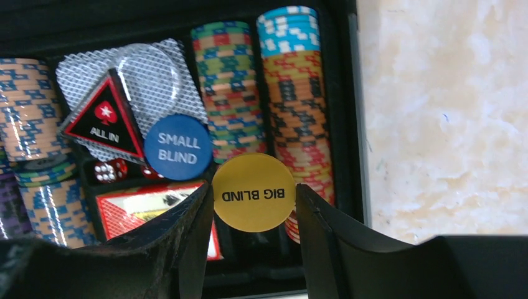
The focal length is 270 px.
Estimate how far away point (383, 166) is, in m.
0.229
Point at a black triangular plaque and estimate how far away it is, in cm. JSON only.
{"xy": [103, 124], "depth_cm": 18.8}
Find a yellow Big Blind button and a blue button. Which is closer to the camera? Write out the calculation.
Yellow Big Blind button: at (253, 183), depth ≈ 14.8 cm
Blue button: at (179, 146), depth ≈ 19.6 cm
Comparison: 14.8 < 19.6
Answer: yellow Big Blind button
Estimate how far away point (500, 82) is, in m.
0.213
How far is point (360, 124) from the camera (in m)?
0.171
